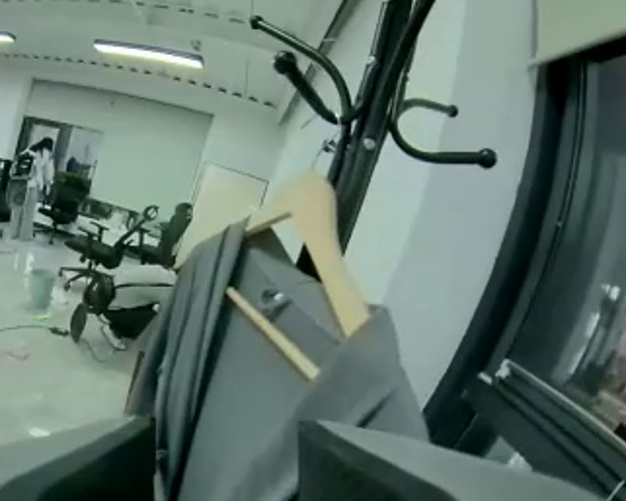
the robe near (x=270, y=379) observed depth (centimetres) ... 26.0
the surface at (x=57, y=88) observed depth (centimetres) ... 325.6
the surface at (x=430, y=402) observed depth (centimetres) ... 61.3
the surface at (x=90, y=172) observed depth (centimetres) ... 362.7
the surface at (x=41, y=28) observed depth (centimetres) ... 218.2
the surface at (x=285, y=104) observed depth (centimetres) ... 377.0
